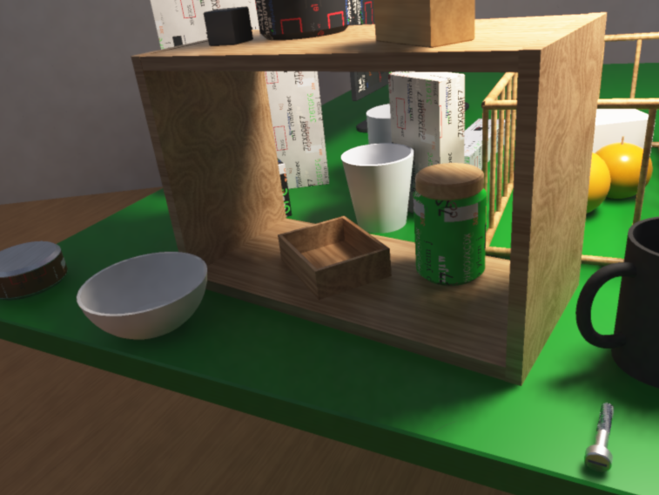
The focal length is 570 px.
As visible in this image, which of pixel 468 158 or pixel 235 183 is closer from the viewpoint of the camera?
pixel 235 183

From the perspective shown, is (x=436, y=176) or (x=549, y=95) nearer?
(x=549, y=95)

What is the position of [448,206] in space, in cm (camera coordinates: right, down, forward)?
(10.3, -3.6, 49.9)

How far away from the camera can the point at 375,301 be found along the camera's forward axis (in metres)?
0.53

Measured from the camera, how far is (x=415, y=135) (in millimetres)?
677

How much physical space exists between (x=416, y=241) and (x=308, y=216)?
24.5 cm

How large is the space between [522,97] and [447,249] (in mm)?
200

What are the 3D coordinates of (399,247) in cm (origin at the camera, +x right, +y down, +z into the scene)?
(7.5, 0.0, 62.2)

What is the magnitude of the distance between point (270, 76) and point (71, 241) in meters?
0.35

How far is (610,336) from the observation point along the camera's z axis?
42.0 cm

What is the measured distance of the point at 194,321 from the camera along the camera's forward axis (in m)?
0.55

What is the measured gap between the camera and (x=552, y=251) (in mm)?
429

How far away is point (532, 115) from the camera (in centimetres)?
33.9

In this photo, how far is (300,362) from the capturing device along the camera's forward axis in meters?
0.48

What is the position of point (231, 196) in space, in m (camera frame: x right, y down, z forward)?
(-0.110, -0.057, 0.640)

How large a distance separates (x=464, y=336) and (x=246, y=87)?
0.36m

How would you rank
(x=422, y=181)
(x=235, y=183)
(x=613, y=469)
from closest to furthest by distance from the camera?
(x=613, y=469)
(x=422, y=181)
(x=235, y=183)

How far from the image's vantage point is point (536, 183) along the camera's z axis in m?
0.36

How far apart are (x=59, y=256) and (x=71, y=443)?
0.92 metres

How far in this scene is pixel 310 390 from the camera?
443 millimetres

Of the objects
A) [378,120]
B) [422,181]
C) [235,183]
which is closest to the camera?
[422,181]

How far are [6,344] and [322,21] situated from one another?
1.75m
